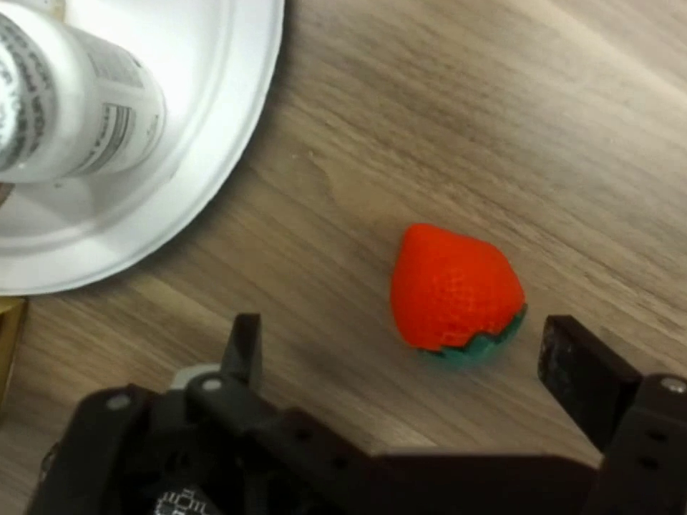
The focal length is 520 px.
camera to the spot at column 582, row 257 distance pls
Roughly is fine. 20 cm
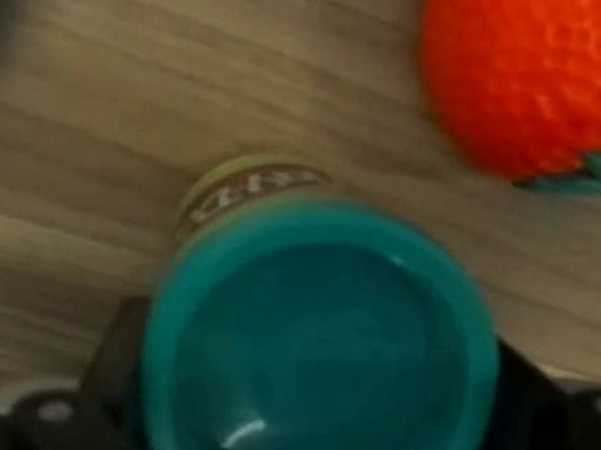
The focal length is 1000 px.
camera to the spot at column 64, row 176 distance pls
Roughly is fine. 18 cm
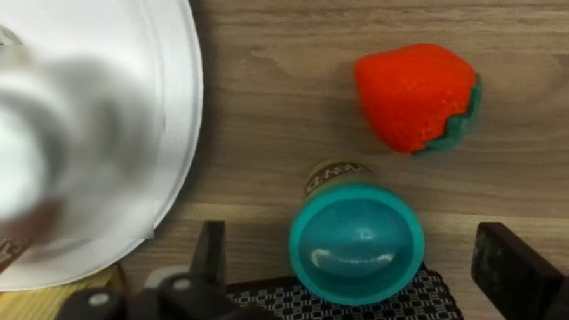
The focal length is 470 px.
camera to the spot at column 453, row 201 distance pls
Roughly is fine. 23 cm
